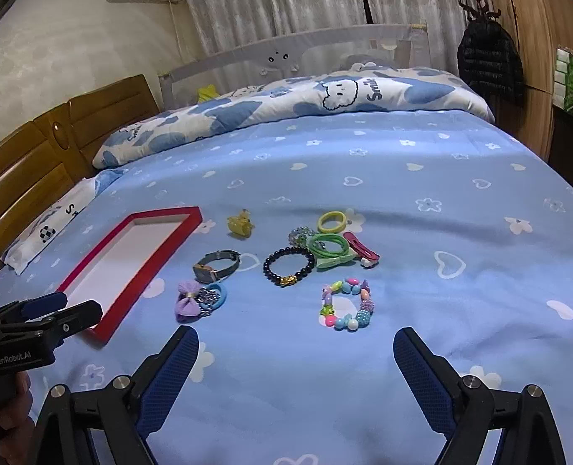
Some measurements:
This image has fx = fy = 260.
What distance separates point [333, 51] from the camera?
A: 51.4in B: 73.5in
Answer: A
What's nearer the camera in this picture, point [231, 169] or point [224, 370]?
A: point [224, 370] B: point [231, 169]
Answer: A
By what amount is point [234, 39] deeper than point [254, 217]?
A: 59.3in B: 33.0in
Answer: A
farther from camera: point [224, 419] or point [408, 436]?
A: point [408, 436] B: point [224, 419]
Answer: B
